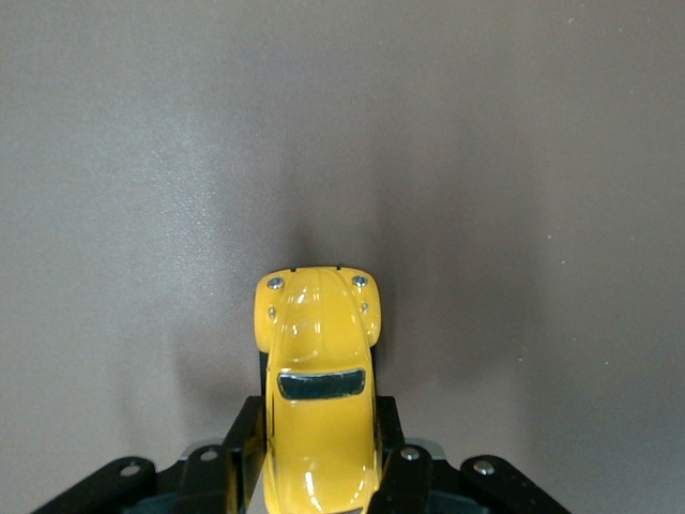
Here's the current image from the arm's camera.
What's the depth to the spot at (x=489, y=126)?
=> 17.2 cm
distance from camera to the spot at (x=172, y=116)?
=> 15.6 cm
I'd like to know the distance between the spot at (x=24, y=75) and the spot at (x=187, y=296).
=> 9.8 cm
In three-dimensional space, how far apart are the spot at (x=72, y=345) and the spot at (x=172, y=116)?
=> 9.6 cm
If you measured from the camera, how much farther would the spot at (x=24, y=75) be than the spot at (x=526, y=492)?
=> 5.1 cm
Looking at this photo, what's the depth of the spot at (x=72, y=345)?
=> 15.8 cm
What depth does the camera see the spot at (x=465, y=317) at?
=> 17.7 cm
Depth of the spot at (x=187, y=296) from the viewer?
=> 16.2 cm
